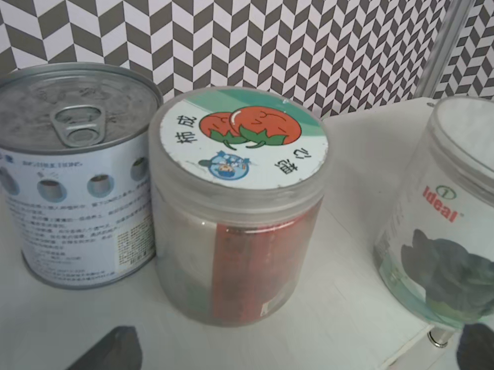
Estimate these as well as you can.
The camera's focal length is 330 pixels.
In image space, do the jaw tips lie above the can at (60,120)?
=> no
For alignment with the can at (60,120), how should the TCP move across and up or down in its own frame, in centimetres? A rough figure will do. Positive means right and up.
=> [-10, 3]
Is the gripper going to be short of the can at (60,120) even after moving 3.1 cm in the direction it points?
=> yes
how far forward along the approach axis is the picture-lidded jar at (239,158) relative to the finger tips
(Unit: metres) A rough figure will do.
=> 0.06
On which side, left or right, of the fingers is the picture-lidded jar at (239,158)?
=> left
